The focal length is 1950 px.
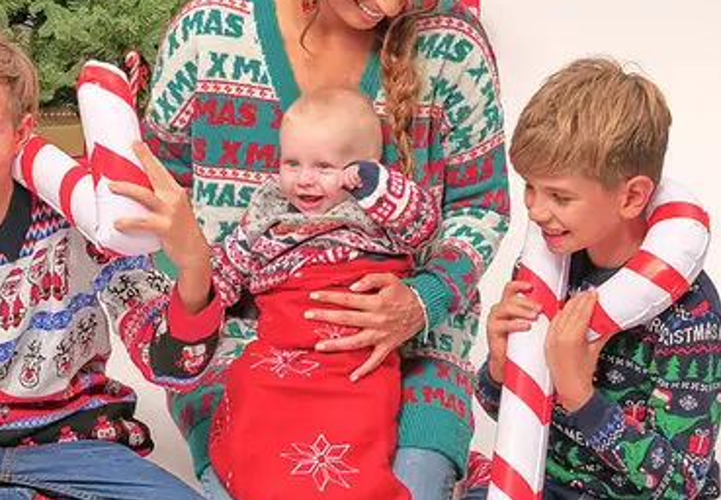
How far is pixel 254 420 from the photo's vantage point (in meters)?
3.24

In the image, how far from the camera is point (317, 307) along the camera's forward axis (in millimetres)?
3261

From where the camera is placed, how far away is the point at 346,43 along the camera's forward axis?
3.45 meters

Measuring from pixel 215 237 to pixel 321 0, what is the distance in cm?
47

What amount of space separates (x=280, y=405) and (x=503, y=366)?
38cm

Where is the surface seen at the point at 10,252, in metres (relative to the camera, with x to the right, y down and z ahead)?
(-0.58, 0.00, 3.22)

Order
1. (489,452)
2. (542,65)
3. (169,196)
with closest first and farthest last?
(169,196), (489,452), (542,65)

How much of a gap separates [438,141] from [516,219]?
1.76 metres

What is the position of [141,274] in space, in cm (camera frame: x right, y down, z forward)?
(-38, 4, 335)

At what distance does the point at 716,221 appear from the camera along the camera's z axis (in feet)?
17.2

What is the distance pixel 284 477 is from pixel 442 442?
31cm

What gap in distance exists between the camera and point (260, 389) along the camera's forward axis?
3248 mm

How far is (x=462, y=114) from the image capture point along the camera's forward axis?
11.5 feet

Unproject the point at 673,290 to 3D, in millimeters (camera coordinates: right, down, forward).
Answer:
(473, 61, 2974)

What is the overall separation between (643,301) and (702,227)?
0.15m

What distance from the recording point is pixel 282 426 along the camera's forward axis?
126 inches

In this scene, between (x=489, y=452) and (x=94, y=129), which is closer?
(x=94, y=129)

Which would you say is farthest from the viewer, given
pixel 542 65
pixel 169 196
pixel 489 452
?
pixel 542 65

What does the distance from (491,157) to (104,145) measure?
81cm

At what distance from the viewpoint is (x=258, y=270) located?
11.0 feet

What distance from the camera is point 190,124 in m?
3.53

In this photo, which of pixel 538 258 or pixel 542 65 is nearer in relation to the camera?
pixel 538 258
